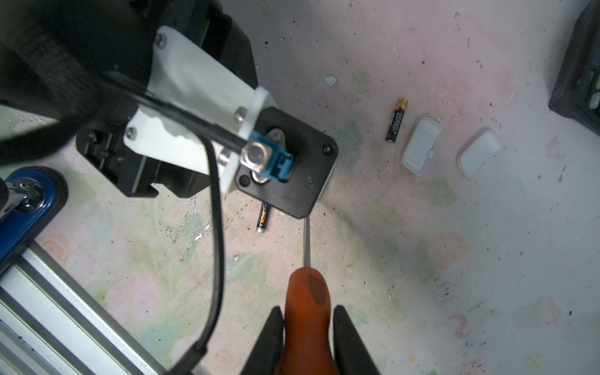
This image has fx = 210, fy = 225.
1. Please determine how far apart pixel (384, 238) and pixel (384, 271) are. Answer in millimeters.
From pixel (384, 238) to pixel (384, 271) it is 35 mm.
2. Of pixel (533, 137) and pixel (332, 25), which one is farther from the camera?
In terms of distance to the camera, between pixel (332, 25) and pixel (533, 137) the larger belongs to pixel (533, 137).
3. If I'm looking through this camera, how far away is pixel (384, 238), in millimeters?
The photo places pixel (384, 238) at a depth of 237 mm.
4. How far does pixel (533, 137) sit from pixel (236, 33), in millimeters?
The direct distance between pixel (236, 33) and pixel (533, 137) works out to 347 mm.
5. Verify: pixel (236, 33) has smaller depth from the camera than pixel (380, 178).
yep
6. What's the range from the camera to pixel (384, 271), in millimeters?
Relative to the camera, pixel (384, 271) sits at a depth of 240 mm.
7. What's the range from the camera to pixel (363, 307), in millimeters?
The camera is separated from pixel (363, 307) by 238 mm.
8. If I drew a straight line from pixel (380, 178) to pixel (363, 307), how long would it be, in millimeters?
The straight-line distance between pixel (380, 178) and pixel (363, 307) is 136 mm.
